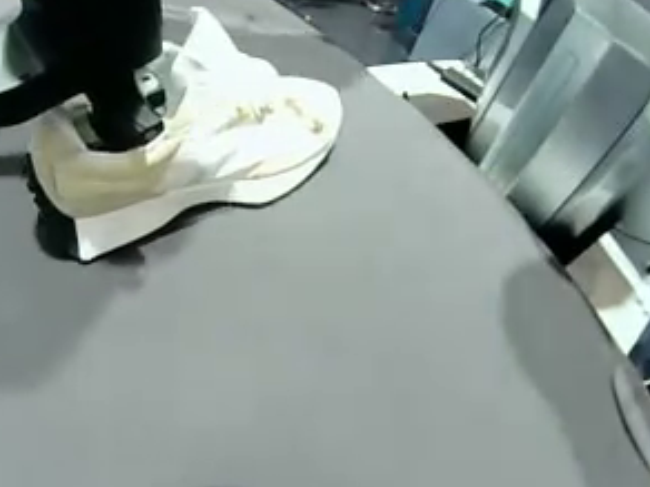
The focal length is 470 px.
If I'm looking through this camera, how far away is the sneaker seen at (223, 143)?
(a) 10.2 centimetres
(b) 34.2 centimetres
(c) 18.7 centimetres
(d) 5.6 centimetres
(b)
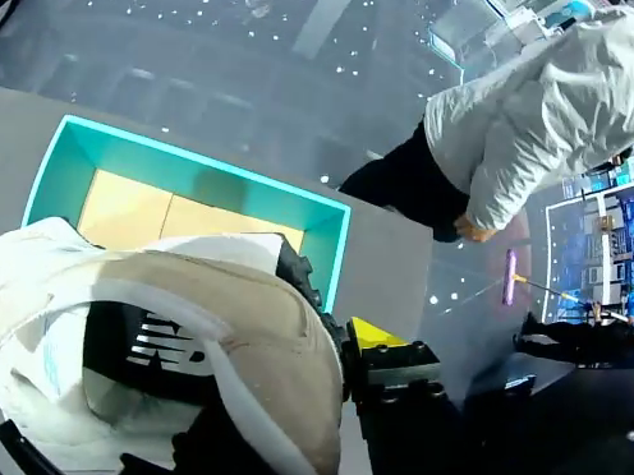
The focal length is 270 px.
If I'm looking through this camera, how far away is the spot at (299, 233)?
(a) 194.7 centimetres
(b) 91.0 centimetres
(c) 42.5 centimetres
(c)
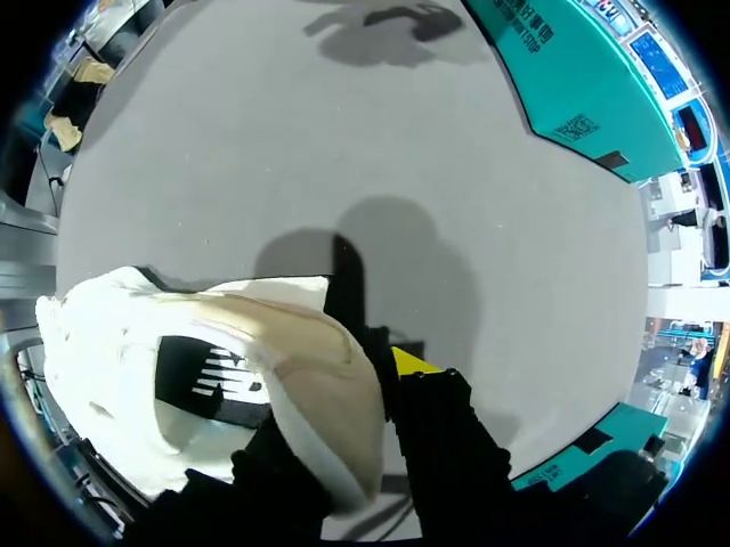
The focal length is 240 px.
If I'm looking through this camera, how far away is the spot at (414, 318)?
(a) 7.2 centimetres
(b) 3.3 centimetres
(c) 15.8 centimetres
(c)
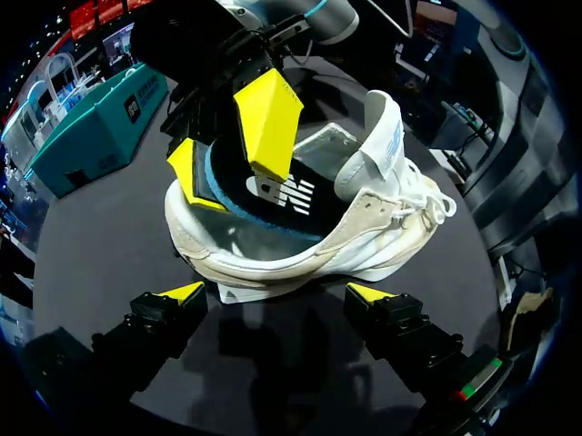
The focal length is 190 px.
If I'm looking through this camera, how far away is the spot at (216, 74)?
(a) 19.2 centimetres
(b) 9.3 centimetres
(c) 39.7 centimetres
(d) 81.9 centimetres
(b)
